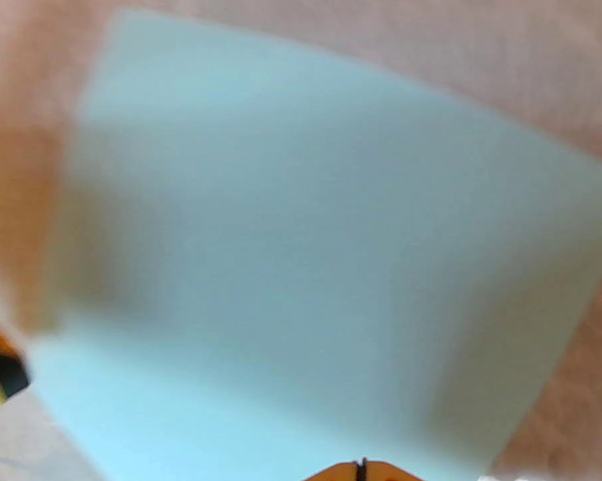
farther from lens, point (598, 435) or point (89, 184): point (89, 184)
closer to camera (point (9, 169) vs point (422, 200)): point (422, 200)
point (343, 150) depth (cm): 11.5
